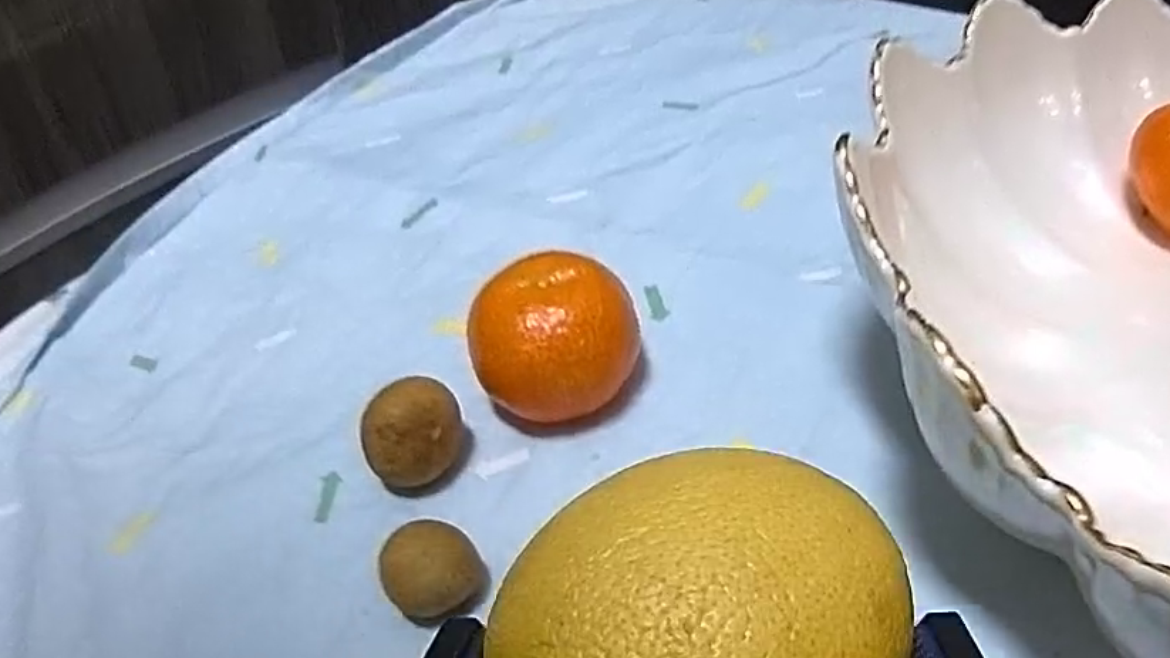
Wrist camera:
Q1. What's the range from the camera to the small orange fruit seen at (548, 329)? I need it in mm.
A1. 211 millimeters or so.

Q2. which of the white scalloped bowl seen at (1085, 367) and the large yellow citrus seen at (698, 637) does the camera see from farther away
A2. The white scalloped bowl, it's more distant.

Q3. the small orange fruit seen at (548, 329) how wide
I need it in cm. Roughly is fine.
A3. The small orange fruit seen at (548, 329): about 4 centimeters.

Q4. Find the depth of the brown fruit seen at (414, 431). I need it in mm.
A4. The camera is 204 millimeters from the brown fruit seen at (414, 431).

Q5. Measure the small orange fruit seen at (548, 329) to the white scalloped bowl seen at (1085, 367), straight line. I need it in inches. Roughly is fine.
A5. Roughly 6 inches.

